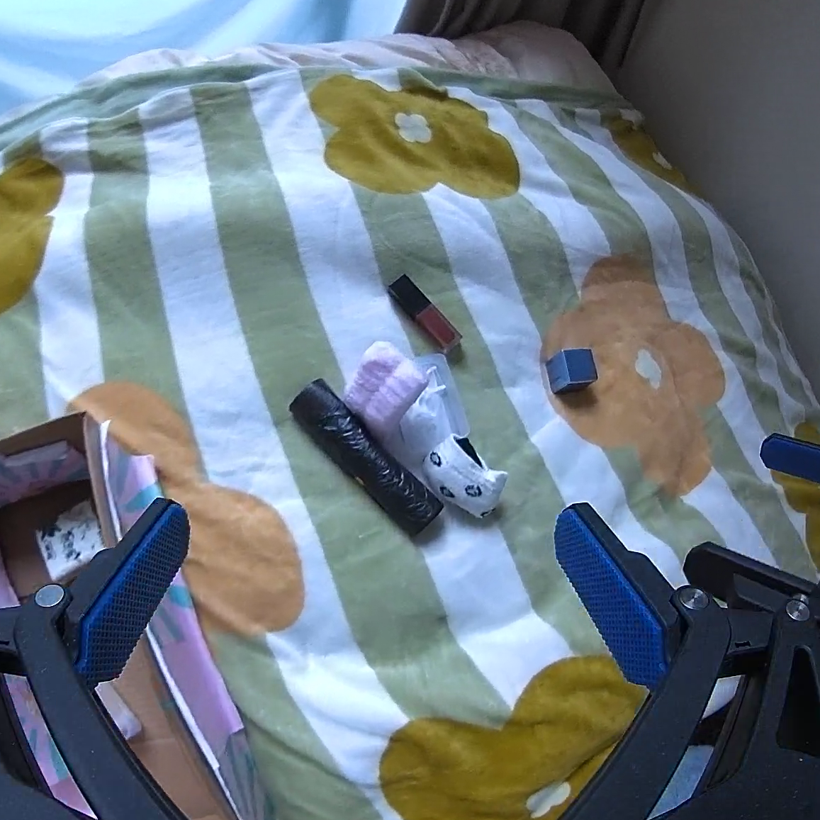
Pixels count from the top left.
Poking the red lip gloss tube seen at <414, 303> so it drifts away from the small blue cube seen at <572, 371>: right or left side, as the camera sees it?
Right
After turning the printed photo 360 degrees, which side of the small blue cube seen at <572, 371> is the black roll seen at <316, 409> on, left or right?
Left
